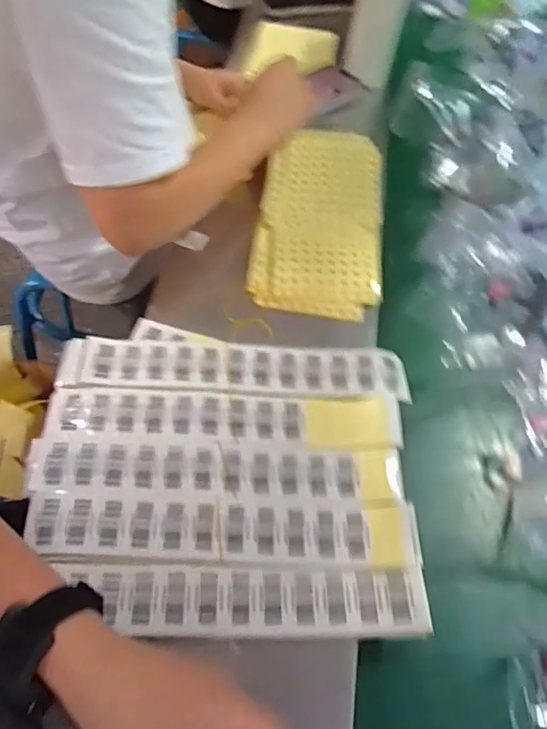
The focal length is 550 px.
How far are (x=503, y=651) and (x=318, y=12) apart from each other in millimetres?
934

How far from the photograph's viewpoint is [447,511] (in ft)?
1.807

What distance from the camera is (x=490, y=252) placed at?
651 millimetres

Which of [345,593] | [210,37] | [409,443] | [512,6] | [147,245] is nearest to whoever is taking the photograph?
[345,593]

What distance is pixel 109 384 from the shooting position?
51.9cm

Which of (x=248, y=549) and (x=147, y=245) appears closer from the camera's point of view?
(x=248, y=549)

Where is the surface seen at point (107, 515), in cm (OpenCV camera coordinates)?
(-13.6, 12.3, 45.4)

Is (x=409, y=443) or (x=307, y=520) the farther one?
(x=409, y=443)

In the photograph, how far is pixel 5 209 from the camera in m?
0.632

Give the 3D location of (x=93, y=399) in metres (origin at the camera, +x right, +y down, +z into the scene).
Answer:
(-0.167, 0.032, 0.513)

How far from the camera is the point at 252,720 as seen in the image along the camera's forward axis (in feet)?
1.042

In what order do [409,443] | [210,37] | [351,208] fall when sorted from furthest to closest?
[210,37] > [351,208] > [409,443]

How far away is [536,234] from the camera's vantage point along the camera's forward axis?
642mm

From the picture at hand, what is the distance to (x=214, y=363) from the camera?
21.13 inches

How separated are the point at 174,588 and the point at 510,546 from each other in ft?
1.014

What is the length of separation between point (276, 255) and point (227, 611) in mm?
369

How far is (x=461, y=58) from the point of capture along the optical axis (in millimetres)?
872

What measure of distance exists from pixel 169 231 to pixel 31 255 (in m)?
0.260

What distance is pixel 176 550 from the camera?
0.444 metres

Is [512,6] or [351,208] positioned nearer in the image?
[351,208]

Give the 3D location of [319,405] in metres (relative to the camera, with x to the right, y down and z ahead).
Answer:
(0.044, 0.039, 0.526)

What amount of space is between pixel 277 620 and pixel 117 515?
0.153 m

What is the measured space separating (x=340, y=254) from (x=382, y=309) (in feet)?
0.320
